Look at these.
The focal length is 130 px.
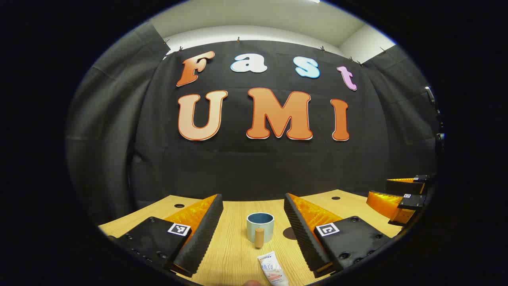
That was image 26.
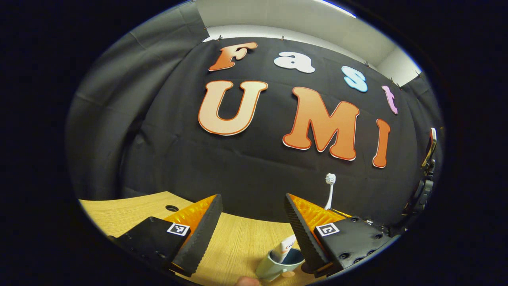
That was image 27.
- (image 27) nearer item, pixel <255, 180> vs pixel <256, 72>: Pixel <255, 180>.
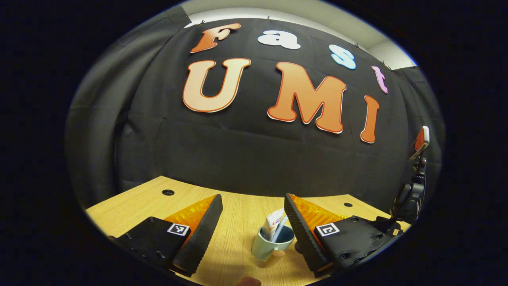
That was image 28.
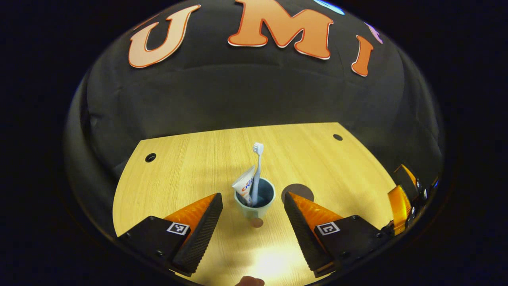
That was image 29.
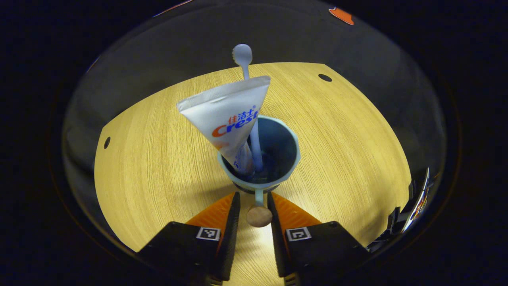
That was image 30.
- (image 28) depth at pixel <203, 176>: 58 cm.
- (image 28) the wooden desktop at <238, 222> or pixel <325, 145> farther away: Pixel <325, 145>.
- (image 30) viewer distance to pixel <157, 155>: 24 cm.
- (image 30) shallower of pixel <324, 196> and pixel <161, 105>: Pixel <324, 196>.
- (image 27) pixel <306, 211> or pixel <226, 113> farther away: Pixel <226, 113>.
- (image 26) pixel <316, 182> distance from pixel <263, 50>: 125 cm.
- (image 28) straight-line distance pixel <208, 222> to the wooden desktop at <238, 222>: 35 cm.
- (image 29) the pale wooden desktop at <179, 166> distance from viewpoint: 40 cm.
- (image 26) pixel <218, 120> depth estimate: 75 cm.
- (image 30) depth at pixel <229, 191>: 21 cm.
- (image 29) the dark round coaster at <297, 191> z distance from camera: 33 cm.
